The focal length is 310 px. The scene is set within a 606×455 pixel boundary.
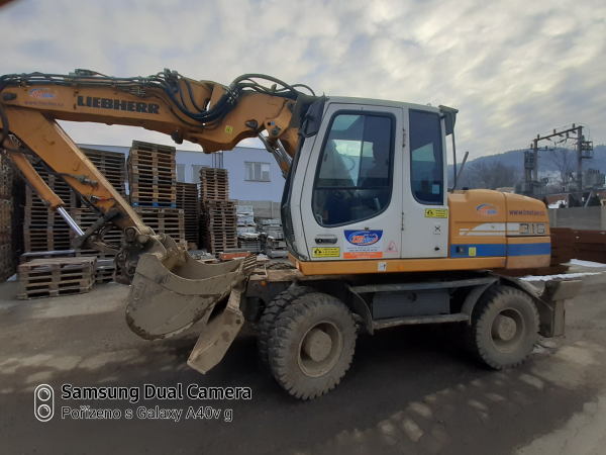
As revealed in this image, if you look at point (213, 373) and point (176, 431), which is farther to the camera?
point (213, 373)

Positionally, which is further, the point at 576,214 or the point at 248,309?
the point at 576,214

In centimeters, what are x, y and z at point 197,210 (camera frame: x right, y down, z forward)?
(-410, -65, 1198)

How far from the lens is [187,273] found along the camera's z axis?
14.4ft

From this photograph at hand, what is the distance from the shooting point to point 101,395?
11.2ft

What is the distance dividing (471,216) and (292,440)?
3.15 metres

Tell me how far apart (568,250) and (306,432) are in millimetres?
8315

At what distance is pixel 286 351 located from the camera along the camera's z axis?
3.17 m

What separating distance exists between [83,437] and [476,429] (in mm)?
3656

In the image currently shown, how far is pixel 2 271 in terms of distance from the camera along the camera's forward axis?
27.5 ft

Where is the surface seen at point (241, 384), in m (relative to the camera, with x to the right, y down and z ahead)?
(-0.72, 1.84, 3.61)

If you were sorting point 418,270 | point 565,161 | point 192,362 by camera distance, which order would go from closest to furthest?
point 192,362, point 418,270, point 565,161

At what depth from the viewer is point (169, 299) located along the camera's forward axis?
10.2ft

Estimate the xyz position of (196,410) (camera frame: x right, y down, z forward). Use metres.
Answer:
(-1.10, 1.89, 3.20)

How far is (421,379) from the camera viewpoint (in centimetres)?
378

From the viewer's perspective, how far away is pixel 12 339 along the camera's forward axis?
15.9 feet

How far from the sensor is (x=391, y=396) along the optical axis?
3418mm

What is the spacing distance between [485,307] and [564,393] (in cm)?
116

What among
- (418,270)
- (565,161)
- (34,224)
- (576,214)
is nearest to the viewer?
(418,270)

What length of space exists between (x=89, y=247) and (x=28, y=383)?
1.70 meters

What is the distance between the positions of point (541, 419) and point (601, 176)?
24.6 metres

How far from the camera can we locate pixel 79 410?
10.5 ft

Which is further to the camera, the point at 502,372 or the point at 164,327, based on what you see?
the point at 502,372
